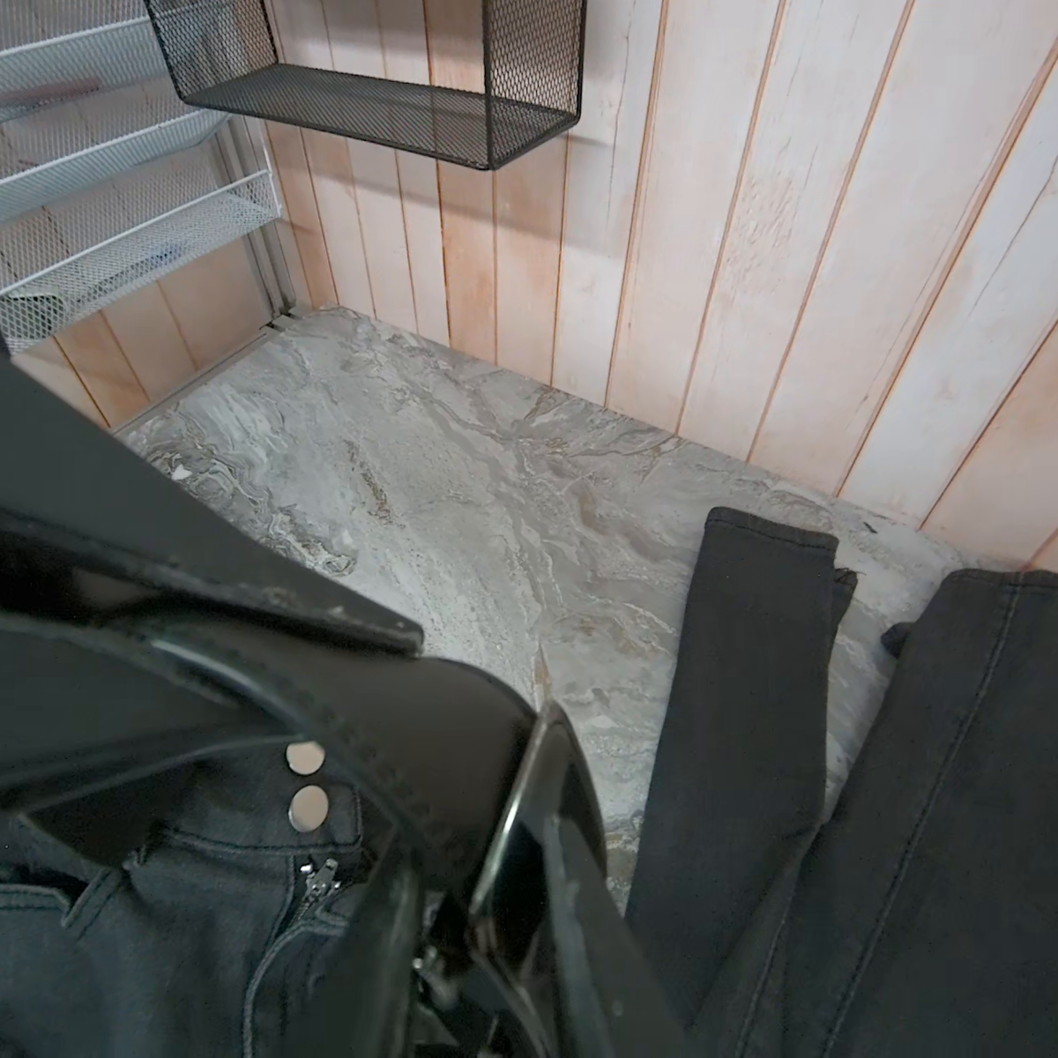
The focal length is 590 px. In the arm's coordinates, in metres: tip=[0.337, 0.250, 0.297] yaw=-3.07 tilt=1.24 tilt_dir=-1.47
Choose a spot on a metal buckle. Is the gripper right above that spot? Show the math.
Metal buckle: at (525, 805)
Going straight down, the gripper lands at: (529, 1051)
Offset right in the image ~ 0.005 m
Offset up in the image ~ 0.003 m
Image right, in the arm's axes = (cos(yaw), sin(yaw)) = (cos(-3.07), sin(-3.07)) = (-0.997, -0.072)
Image up, in the arm's axes = (-sin(yaw), cos(yaw)) = (0.072, -0.997)
Move = offset right * image right + offset up * image up = 0.005 * (-0.997, -0.072) + 0.003 * (0.072, -0.997) = (-0.005, -0.003) m
Goal = tip + move = (0.337, 0.250) + (-0.005, -0.003) = (0.332, 0.247) m
Length of the move = sqrt((-0.005)**2 + (-0.003)**2) = 0.006 m
Lined up (within 0.02 m)? 0.006 < 0.02, so yes
